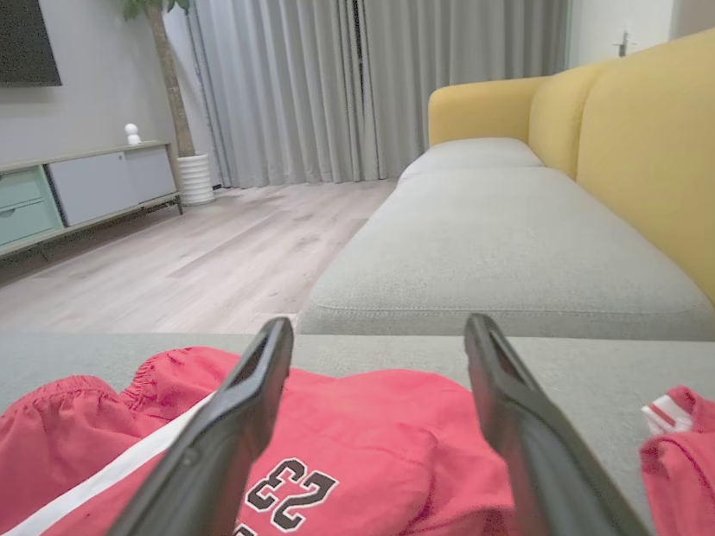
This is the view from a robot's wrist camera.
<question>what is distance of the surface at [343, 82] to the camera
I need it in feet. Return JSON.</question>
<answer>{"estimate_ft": 11.6}</answer>
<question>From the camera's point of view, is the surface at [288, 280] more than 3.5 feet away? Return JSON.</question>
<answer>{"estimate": true}</answer>
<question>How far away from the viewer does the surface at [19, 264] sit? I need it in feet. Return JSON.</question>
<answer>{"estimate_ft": 7.4}</answer>
